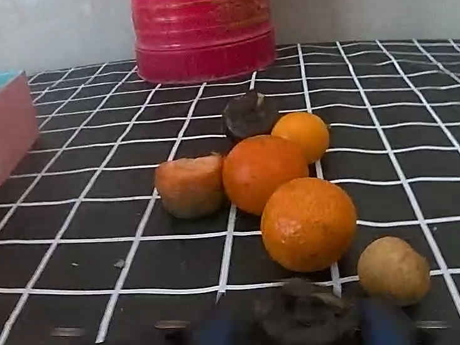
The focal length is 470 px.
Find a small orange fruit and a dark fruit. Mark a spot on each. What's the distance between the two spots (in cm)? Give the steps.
Small orange fruit: pixel (299, 127), depth ≈ 25.5 cm
Dark fruit: pixel (250, 115), depth ≈ 28.8 cm
Offset in the image plane ≈ 3.2 cm
Depth offset = 28.8 - 25.5 = 3.3 cm
Straight-line distance = sqrt(offset in the image plane^2 + depth offset^2) = sqrt(3.2^2 + 3.3^2) = 4.6 cm
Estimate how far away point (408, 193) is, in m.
0.239
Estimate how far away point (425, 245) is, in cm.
20.1
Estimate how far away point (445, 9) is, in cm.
53.7
